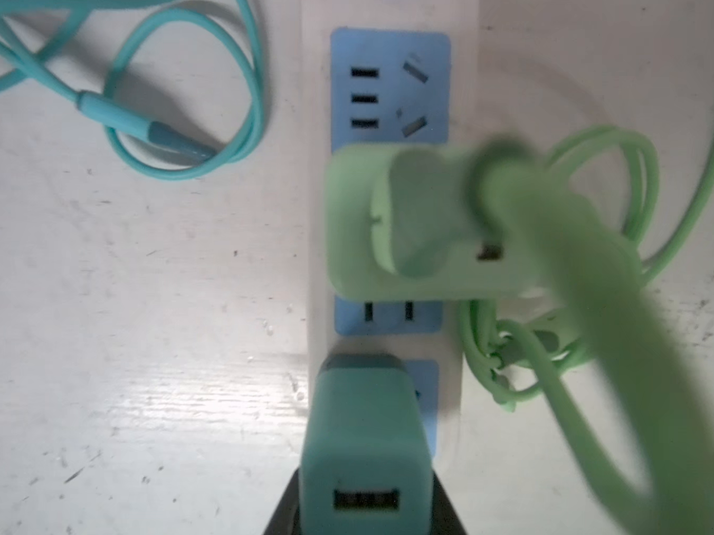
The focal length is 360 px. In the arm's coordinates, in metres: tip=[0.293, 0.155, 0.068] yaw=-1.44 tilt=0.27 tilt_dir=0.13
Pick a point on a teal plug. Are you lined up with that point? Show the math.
Teal plug: at (366, 441)
Where the gripper would land: (360, 484)
Offset right in the picture: about 0.001 m
Offset up in the picture: about 0.024 m
Picture right, in the arm's axes = (cos(yaw), sin(yaw)) = (cos(-1.44), sin(-1.44)) = (0.130, -0.991)
Picture up, in the arm's axes = (-sin(yaw), cos(yaw)) = (0.991, 0.130)
Move = offset right * picture right + offset up * picture up = 0.001 * (0.130, -0.991) + 0.024 * (0.991, 0.130) = (0.024, 0.002) m
Goal = tip + move = (0.293, 0.155) + (0.024, 0.002) = (0.317, 0.157) m
Length of the move = sqrt(0.024^2 + 0.002^2) = 0.024 m
Lined up (within 0.02 m)? 0.024 >= 0.02, so no
